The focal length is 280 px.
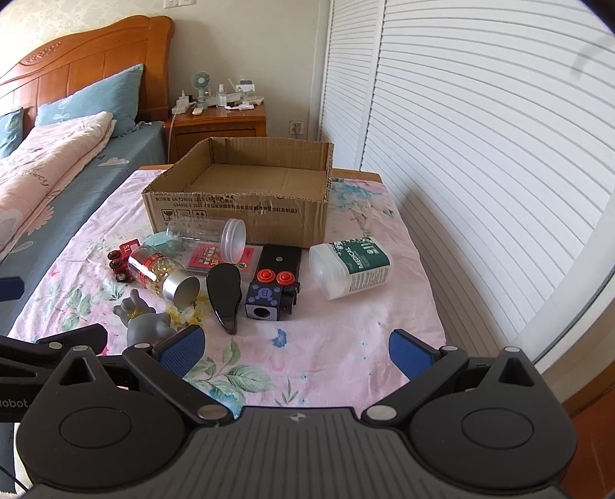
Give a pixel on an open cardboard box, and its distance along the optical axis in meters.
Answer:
(238,215), 0.355 meters

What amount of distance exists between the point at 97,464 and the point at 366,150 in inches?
37.70

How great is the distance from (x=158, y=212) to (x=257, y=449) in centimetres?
38.1

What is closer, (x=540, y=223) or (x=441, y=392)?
(x=441, y=392)

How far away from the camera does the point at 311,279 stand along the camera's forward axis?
34.7cm

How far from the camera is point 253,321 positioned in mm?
297

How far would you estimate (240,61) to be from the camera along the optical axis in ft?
4.111

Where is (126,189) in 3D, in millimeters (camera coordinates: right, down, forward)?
(-356, -152, 503)

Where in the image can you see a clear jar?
[208,234]

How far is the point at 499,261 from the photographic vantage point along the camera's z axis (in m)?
0.372

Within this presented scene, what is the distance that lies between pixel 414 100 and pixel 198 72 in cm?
112.0

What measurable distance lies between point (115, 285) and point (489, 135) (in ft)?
1.946

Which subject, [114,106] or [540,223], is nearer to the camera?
[540,223]

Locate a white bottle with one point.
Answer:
[352, 267]

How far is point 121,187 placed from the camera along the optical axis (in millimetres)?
507

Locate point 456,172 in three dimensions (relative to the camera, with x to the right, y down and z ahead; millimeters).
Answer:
(294, -170, 460)

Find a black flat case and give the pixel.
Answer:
[279, 259]

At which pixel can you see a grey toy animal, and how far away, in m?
(144, 321), 0.237 m

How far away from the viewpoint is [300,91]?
4.706ft

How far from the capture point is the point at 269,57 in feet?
4.154

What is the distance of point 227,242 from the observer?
12.29 inches
